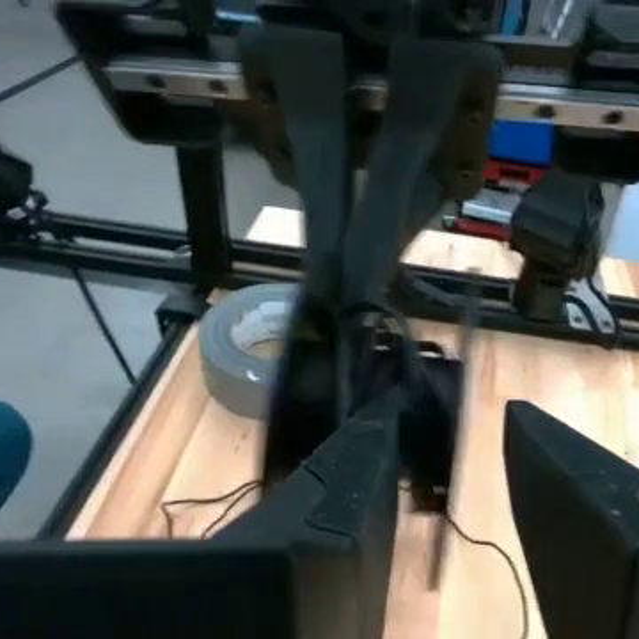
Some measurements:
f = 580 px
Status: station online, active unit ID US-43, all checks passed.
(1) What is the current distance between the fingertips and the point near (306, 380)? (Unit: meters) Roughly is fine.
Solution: 0.04
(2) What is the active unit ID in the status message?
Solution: The active unit ID is US-43.
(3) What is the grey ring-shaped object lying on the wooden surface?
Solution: A roll of tape.
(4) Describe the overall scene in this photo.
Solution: A wrist or gripper camera looks over a light wooden work surface, with dark gripper fingers in the foreground. Another black mechanical gripper, blurred, hangs from a metal rail in the middle, with a roll of tape and some thin cables nearby. Black frame bars surround the work surface, and a grey floor is visible beyond.
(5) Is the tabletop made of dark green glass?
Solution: No, it's light-coloured wood.
